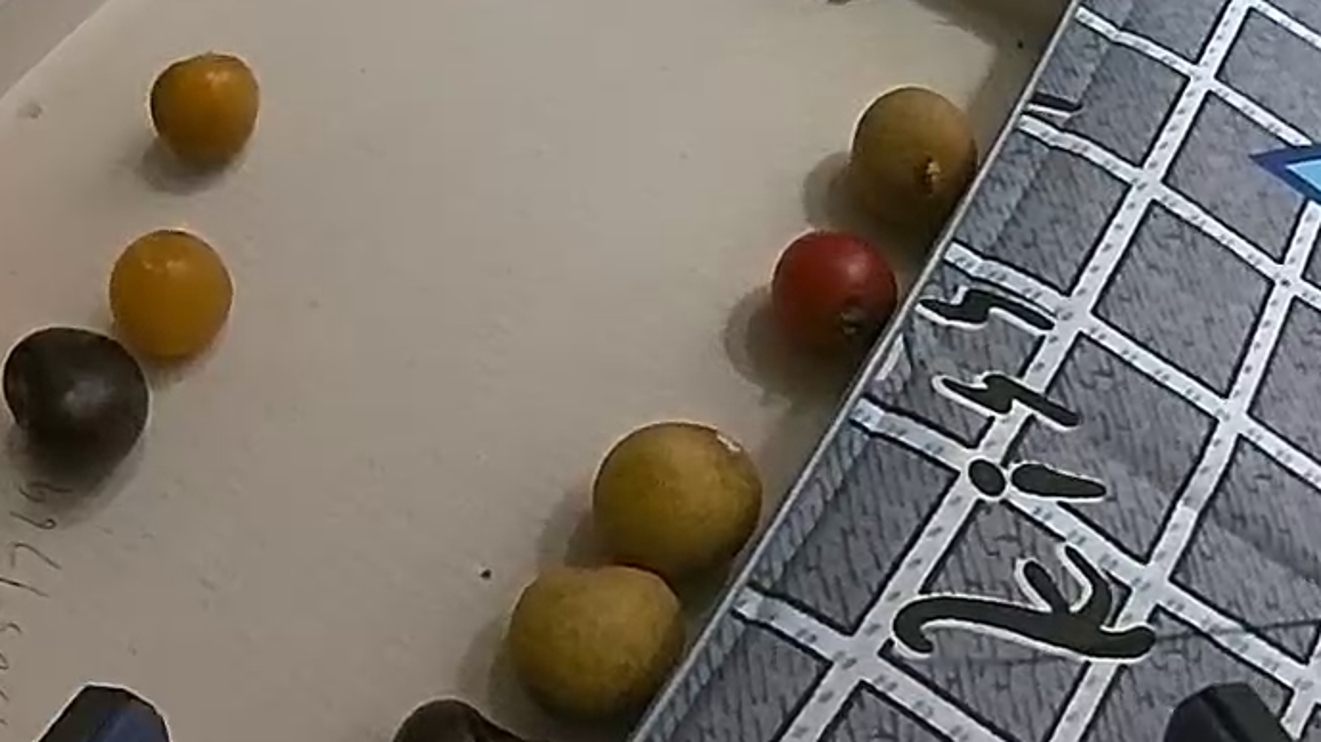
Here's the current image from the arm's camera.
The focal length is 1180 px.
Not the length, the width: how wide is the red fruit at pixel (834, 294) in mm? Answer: ~22 mm.
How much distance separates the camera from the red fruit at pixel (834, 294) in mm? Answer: ~203 mm.
